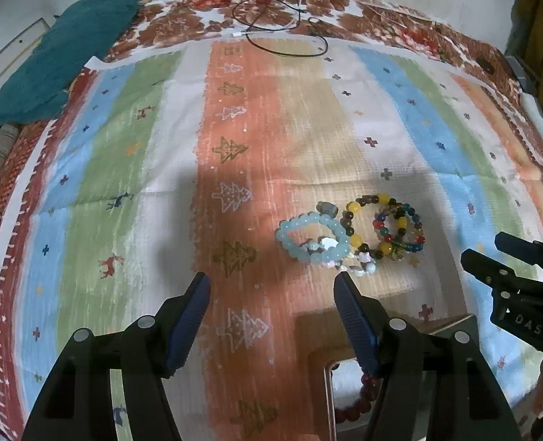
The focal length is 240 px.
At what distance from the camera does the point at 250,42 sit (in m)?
0.410

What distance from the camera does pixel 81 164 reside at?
0.266 meters

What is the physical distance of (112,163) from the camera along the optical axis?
26.6 centimetres

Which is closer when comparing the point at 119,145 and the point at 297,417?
the point at 297,417

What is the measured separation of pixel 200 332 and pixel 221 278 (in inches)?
2.09

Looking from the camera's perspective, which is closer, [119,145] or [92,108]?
[119,145]

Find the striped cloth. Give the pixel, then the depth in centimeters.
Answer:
(120, 164), 26.5 centimeters

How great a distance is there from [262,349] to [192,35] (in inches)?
25.63

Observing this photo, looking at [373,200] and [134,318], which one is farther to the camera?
[373,200]

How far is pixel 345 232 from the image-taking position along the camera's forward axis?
0.782ft

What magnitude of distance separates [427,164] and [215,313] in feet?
1.077

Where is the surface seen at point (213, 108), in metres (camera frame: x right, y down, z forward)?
(-0.083, -0.160, 0.309)

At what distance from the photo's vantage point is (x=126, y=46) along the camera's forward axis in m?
0.426

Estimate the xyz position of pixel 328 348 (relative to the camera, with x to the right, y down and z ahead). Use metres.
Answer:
(0.051, 0.114, 0.188)

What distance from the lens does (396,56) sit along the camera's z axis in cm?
44.8

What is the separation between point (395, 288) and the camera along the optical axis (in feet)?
0.702

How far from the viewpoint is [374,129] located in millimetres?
307

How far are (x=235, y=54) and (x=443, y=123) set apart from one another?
42.0 centimetres
